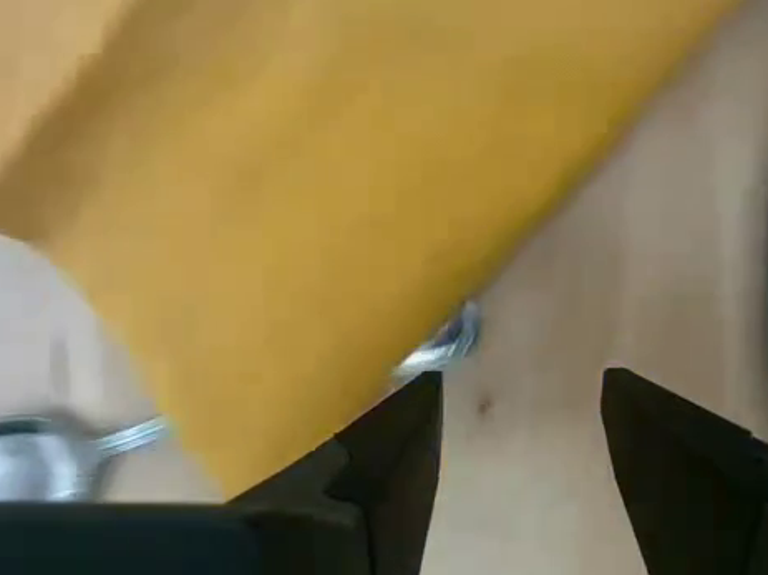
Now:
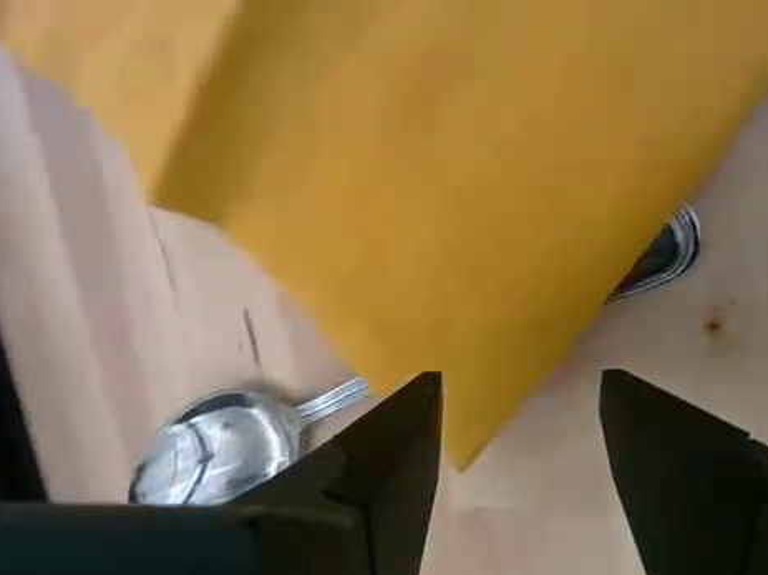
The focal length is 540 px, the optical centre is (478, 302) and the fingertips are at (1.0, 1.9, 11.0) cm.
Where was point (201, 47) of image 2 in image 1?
[52, 80]
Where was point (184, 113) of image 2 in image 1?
[21, 137]
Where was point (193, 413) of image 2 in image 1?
out of view
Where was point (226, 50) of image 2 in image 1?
[74, 95]
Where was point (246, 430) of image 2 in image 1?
[35, 458]
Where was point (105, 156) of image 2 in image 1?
out of view
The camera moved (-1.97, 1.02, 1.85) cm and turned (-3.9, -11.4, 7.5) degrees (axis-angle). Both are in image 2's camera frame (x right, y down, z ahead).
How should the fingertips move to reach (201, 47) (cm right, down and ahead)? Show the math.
Same point in image 1: (52, 80)
Lens distortion: small
Without the rotation = (52, 80) rotated by (3.9, 11.4, -7.5) degrees = (173, 113)
Parallax in y = 113 - 47 = 66 px
Pixels from centre = 113 - 302 = -189 px
Depth = (focal length * move down - pixels from centre * move ahead) / parallax = (540 * 1.02 - (-189) * 1.85) / 66 = (550.8 - (-349.65)) / 66 = 900.45 / 66 = 13.6 cm
Right of the camera = (x - centre x) * depth / focal length = (201 - 478) * 13.6 / 540 = -7.0 cm
Down from the camera = (y - centre y) * depth / focal length = (47 - 302) * 13.6 / 540 = -6.4 cm
From the fingertips = (right, down, depth) - fingertips = (-7.0, -6.4, 13.6) - (1.0, 1.9, 11.0) = (-8.0, -8.3, 2.6) cm
Would the fingertips close on that exact spot? no
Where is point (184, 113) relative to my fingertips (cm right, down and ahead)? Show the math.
Same point in image 1: (21, 137)
Lens distortion: small
Without the rotation = (21, 137) rotated by (3.9, 11.4, -7.5) degrees = (158, 169)
Parallax in y = 169 - 113 = 56 px
Pixels from centre = 169 - 302 = -133 px
Depth = (focal length * move down - pixels from centre * move ahead) / parallax = (540 * 1.02 - (-133) * 1.85) / 56 = (550.8 - (-246.05)) / 56 = 796.85 / 56 = 14.2 cm
Right of the camera = (x - centre x) * depth / focal length = (184 - 478) * 14.2 / 540 = -7.7 cm
Down from the camera = (y - centre y) * depth / focal length = (113 - 302) * 14.2 / 540 = -5.0 cm
From the fingertips = (right, down, depth) - fingertips = (-7.7, -5.0, 14.2) - (1.0, 1.9, 11.0) = (-8.7, -6.9, 3.2) cm
Would the fingertips close on that exact spot? no
